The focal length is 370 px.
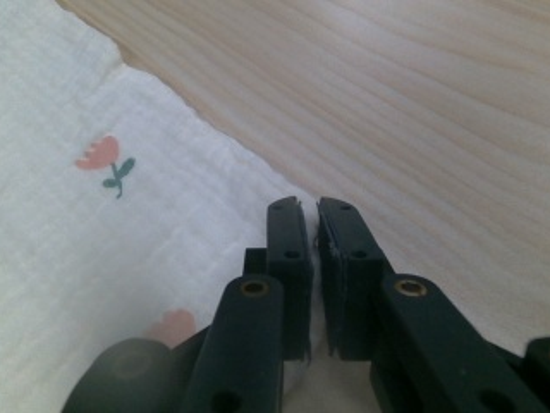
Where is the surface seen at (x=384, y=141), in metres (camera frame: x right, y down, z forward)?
(0.038, -0.022, 0.129)

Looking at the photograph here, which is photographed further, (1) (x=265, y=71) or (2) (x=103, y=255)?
(1) (x=265, y=71)

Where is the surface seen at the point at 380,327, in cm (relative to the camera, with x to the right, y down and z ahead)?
(2.0, 2.3, 7.2)

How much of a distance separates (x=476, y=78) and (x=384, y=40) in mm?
39

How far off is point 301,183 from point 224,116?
4.3 centimetres

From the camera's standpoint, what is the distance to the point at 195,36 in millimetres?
168

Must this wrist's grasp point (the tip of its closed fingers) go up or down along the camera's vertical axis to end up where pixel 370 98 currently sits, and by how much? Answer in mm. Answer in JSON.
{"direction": "up", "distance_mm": 46}

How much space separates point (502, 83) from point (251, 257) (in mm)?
115

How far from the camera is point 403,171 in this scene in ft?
0.404

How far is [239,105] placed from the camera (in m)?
0.146

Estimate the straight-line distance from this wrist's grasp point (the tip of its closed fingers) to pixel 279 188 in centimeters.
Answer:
2.0

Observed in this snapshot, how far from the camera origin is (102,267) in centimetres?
12.1

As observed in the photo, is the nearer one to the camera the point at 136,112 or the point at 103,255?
the point at 103,255

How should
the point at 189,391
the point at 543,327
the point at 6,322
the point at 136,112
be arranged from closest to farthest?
the point at 189,391 → the point at 543,327 → the point at 6,322 → the point at 136,112

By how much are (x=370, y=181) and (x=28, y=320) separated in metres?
0.117

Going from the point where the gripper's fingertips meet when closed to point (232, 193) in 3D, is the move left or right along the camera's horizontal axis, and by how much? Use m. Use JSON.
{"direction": "left", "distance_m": 0.023}

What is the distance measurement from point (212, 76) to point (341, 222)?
0.326 feet

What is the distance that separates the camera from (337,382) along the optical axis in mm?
97

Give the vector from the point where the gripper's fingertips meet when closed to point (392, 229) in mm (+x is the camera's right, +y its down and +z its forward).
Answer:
(27, 1, 2)

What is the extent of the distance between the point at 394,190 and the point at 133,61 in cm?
12.7

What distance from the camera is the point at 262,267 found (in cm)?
8.2

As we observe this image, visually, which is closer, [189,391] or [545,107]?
[189,391]

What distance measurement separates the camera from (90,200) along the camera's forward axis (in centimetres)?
13.4

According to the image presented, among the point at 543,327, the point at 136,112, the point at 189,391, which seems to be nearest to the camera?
the point at 189,391

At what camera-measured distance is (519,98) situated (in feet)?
0.425

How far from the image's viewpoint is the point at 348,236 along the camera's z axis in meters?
0.080

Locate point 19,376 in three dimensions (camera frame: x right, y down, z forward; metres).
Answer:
(-0.074, 0.049, 0.108)
